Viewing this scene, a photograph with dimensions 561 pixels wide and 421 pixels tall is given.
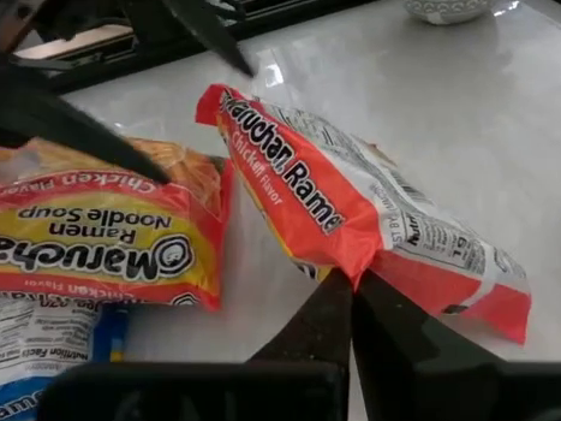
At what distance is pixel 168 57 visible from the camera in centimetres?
42.4

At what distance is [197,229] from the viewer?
8.00 inches

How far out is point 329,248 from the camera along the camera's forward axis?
107 mm

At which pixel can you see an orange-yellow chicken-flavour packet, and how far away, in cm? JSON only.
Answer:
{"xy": [84, 238], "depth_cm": 18.7}

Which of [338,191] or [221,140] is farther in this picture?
[221,140]

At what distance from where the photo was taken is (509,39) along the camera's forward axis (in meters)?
0.309

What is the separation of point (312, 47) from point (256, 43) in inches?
2.68

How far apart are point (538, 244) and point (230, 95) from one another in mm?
163

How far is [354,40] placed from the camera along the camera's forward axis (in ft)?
1.205

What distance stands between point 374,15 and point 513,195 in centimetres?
27.0

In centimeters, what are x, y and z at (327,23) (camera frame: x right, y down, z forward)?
(4.9, -19.5, 40.5)

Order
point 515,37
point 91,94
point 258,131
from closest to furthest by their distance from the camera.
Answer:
point 258,131 → point 515,37 → point 91,94

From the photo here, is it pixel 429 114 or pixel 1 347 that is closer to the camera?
pixel 1 347

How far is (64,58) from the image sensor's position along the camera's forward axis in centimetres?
45.8

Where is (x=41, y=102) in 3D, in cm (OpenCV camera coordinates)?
(-8.3, -3.8, 14.1)

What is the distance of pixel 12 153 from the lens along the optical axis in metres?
0.217

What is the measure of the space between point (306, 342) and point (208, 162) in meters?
0.192

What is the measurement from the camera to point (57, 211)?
0.192 metres

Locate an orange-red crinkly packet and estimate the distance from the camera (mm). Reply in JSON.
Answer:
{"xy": [342, 206], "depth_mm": 113}
